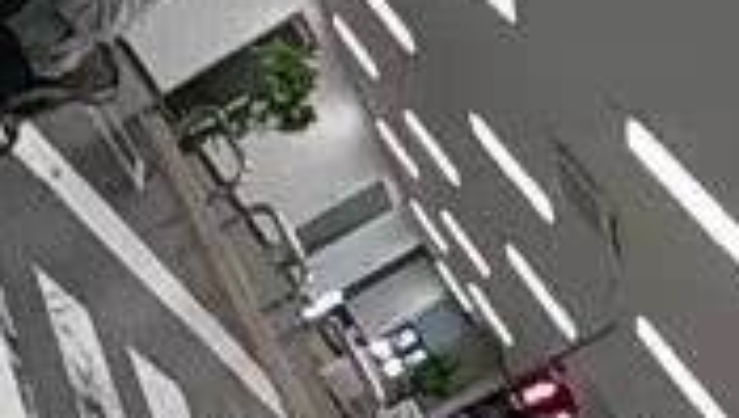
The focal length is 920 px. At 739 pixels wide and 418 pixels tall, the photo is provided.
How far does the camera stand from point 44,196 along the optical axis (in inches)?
161.38

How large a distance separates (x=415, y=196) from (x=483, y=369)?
6.002 ft

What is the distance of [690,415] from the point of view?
6868 mm

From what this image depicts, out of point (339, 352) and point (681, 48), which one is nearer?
point (681, 48)

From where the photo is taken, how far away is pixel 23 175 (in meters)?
3.96

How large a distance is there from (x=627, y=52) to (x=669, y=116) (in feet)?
1.21

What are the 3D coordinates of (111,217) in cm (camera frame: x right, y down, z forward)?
(-150.9, 5.0, 522.3)

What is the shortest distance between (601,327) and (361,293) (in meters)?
2.47

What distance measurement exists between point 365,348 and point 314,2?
3.31m

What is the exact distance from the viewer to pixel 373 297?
9.06 m

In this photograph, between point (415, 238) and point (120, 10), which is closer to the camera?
point (120, 10)

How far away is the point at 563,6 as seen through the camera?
512.2 centimetres

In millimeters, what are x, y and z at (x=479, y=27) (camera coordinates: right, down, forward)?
(723, -1237, 6553)

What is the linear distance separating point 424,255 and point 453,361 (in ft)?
3.53

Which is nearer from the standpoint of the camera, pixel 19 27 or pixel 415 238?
pixel 19 27

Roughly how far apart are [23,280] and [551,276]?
19.093 ft

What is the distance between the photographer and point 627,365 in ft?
24.90

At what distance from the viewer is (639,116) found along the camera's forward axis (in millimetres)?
4987

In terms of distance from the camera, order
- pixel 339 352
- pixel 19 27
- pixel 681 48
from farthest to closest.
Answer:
pixel 339 352, pixel 681 48, pixel 19 27

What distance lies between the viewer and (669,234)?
5.48 meters

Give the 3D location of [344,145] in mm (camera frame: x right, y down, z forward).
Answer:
(-279, -602, 9018)

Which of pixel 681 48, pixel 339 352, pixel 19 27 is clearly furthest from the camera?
pixel 339 352

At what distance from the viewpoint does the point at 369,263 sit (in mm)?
9070
